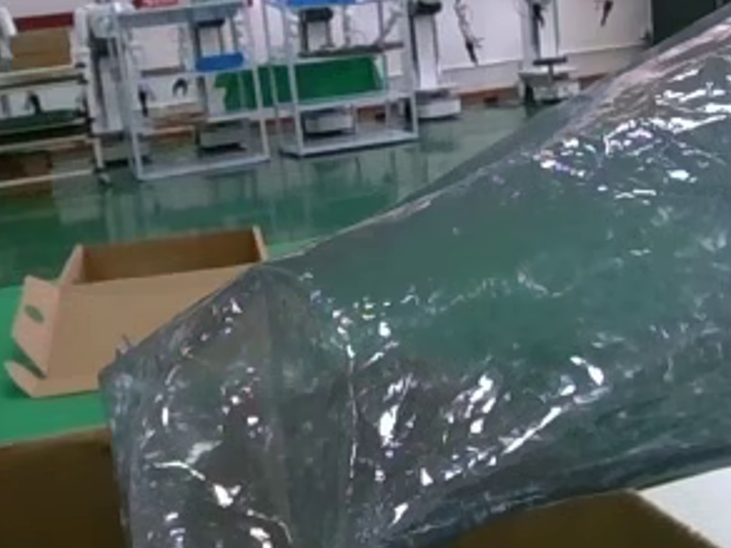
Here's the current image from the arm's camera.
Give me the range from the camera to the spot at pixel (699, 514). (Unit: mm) Approximately 572 millimetres.
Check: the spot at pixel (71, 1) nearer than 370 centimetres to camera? Nope
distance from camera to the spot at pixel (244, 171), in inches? About 275.4 inches.
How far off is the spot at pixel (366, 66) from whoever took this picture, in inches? I'd estimate 280.5 inches.
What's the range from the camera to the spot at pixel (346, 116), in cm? Maybe 759.8 centimetres.
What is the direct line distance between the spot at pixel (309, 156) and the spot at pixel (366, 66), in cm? I'd say 78.3 centimetres.
